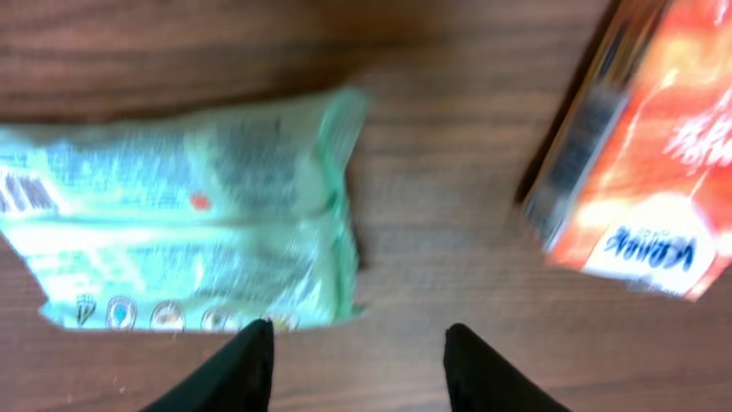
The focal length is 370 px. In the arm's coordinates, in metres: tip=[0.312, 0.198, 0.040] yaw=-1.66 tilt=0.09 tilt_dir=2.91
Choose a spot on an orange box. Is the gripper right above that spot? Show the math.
Orange box: at (646, 160)
Where the gripper would land: (364, 236)
Error right in the picture ≈ 0.071 m
Error up in the picture ≈ 0.041 m
Picture right, in the arm's axes = (cos(yaw), sin(yaw)) = (cos(-1.66), sin(-1.66)) = (-0.089, -0.996)
Picture up, in the arm's axes = (-sin(yaw), cos(yaw)) = (0.996, -0.089)
Move = error right · picture right + error up · picture up = 0.071 · (-0.089, -0.996) + 0.041 · (0.996, -0.089) = (0.035, -0.074) m
Goal = tip + move = (0.312, 0.198) + (0.035, -0.074) = (0.347, 0.124) m
Length of the move = √(0.035² + (-0.074)²) = 0.082 m
Lined up (within 0.02 m)? 0.082 ≥ 0.02, so no
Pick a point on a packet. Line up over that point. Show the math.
Packet: at (196, 212)
Where the gripper would land: (364, 236)
Error right in the picture ≈ -0.053 m
Error up in the picture ≈ 0.017 m
Picture right, in the arm's axes = (cos(yaw), sin(yaw)) = (cos(-1.66), sin(-1.66)) = (-0.089, -0.996)
Picture up, in the arm's axes = (-sin(yaw), cos(yaw)) = (0.996, -0.089)
Move = error right · picture right + error up · picture up = -0.053 · (-0.089, -0.996) + 0.017 · (0.996, -0.089) = (0.022, 0.051) m
Goal = tip + move = (0.312, 0.198) + (0.022, 0.051) = (0.334, 0.249) m
Length of the move = √(0.022² + 0.051²) = 0.056 m
Lined up before moving (within 0.02 m)? 0.056 ≥ 0.02, so no
